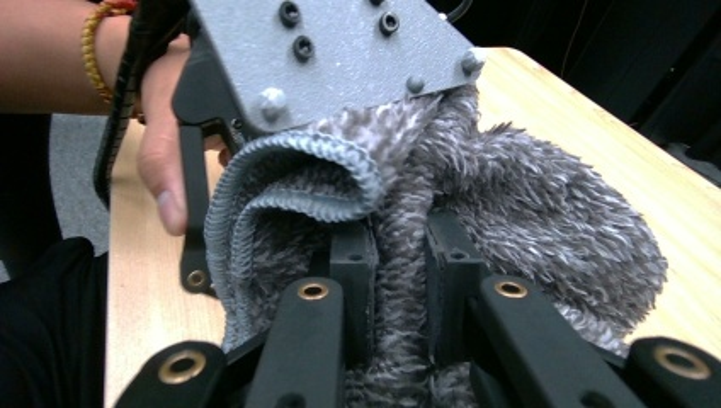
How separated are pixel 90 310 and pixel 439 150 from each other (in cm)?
30.8

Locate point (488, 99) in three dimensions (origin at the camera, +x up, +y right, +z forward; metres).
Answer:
(0.136, 0.168, 0.481)

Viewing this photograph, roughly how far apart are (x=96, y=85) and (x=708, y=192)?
0.58 metres

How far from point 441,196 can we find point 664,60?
1475mm

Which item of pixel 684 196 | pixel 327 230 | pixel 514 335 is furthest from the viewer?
pixel 684 196

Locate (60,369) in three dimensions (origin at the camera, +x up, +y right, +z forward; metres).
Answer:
(-0.113, -0.204, 0.250)

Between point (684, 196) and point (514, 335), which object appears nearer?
point (514, 335)

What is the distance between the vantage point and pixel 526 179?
0.10m

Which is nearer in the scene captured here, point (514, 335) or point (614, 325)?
point (514, 335)

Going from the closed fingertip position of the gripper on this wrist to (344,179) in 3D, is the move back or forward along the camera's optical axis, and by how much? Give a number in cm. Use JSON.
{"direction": "back", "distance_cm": 2.8}

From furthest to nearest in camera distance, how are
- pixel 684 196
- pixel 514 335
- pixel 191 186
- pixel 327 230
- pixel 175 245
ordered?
pixel 684 196, pixel 175 245, pixel 191 186, pixel 327 230, pixel 514 335

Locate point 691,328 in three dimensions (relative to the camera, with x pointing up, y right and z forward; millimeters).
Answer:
(-94, 248, 275)

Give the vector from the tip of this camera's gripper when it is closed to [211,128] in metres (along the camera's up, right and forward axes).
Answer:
(0.032, -0.058, 0.010)

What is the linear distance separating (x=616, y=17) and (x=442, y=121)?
1.44 m

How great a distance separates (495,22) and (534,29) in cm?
14.8

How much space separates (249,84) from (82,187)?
1224 millimetres

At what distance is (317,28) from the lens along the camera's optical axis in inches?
4.22

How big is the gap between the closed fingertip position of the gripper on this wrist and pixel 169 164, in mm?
80

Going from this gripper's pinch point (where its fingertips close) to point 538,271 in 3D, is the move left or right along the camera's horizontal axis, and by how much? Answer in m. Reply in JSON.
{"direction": "right", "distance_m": 0.038}

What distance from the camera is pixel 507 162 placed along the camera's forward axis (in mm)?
95

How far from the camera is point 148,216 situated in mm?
269

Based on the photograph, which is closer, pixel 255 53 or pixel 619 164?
pixel 255 53

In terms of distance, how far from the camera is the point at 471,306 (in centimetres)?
7.2

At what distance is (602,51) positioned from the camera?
122.5cm

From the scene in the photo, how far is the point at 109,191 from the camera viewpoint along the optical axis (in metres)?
0.28

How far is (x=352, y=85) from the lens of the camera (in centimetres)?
10.9

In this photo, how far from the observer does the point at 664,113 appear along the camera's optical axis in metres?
1.24
